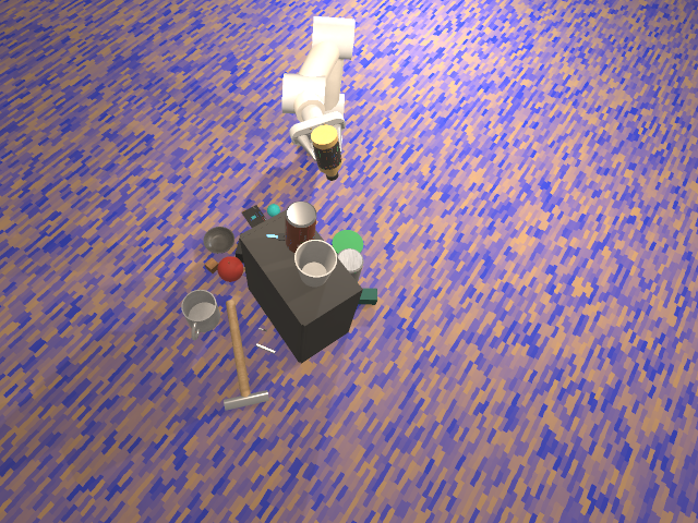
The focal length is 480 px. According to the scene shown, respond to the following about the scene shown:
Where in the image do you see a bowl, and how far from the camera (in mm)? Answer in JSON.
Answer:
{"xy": [218, 240], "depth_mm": 1402}

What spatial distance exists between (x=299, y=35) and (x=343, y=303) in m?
1.27

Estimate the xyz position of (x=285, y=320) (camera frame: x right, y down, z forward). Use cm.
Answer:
(-15.4, 14.1, 113.8)

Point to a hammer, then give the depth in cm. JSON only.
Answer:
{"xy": [240, 366], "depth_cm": 121.7}

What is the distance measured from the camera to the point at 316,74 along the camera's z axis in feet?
3.96

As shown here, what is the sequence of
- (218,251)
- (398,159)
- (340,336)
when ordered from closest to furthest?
(340,336)
(218,251)
(398,159)

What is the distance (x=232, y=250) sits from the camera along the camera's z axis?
4.583 feet

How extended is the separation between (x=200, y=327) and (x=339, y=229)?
507 millimetres

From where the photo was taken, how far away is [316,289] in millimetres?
1057

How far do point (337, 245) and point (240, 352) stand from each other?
42.7 centimetres

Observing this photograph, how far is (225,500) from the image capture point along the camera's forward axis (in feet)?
3.60

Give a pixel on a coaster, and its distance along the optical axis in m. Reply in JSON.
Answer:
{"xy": [347, 241], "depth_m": 1.450}

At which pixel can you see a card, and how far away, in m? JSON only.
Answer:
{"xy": [254, 216], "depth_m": 1.458}

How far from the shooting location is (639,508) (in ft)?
3.95

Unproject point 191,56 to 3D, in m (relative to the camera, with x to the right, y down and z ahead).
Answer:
(-0.585, -0.760, 1.747)

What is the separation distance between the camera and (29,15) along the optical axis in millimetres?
1758

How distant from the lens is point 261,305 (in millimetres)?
1309

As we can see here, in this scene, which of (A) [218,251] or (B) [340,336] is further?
(A) [218,251]

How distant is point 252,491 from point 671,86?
2.06 m

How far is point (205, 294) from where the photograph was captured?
1.26 meters

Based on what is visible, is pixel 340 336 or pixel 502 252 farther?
pixel 502 252
